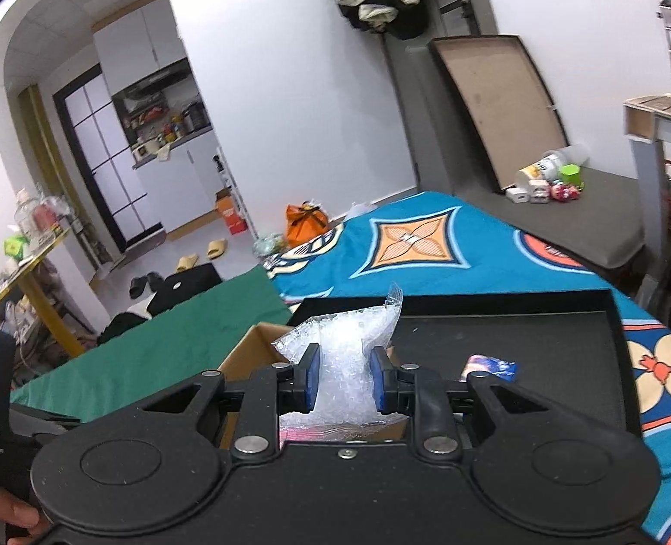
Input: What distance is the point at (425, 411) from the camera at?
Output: I'd say 7.0cm.
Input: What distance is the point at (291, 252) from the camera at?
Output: I'd say 64.4cm.
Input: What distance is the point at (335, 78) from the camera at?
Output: I'd say 131.5cm.
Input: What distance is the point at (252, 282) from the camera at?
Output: I'd say 60.0cm.
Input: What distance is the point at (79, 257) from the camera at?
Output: I'd say 225.3cm.
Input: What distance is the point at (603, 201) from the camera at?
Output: I'd say 49.3cm.
